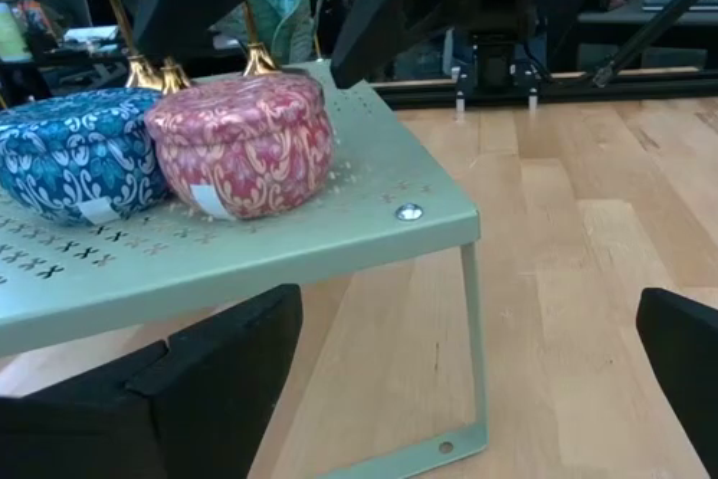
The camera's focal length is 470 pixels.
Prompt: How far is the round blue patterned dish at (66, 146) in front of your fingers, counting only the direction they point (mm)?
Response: 58 mm.

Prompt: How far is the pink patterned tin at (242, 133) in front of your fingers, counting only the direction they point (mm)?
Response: 52 mm.

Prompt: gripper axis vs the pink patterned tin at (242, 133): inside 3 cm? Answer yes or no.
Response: No.

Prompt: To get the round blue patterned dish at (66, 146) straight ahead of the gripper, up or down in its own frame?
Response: Up.

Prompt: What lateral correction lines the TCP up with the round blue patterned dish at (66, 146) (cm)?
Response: 13.1 cm to the left.

